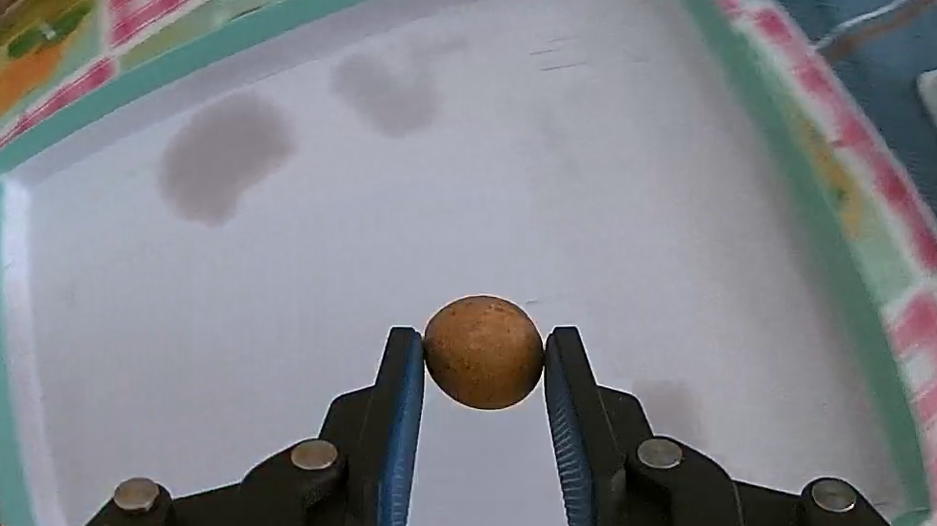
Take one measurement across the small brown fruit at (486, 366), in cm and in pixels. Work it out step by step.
True span ≈ 2.4 cm
Edge pixels: (472, 296), (495, 410)
Span in pixels = √((495 − 472)² + (410 − 296)²) = 116 px
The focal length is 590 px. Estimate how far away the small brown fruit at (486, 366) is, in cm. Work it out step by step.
Distance from the camera = focal length × true span ÷ span in pixels = 590 × 2.4 ÷ 116 = 12.2 cm
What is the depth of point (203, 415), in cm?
16.8
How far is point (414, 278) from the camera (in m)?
0.178
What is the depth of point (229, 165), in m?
0.199
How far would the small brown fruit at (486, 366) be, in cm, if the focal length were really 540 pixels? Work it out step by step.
Distance from the camera = focal length × true span ÷ span in pixels = 540 × 2.4 ÷ 116 = 11.2 cm
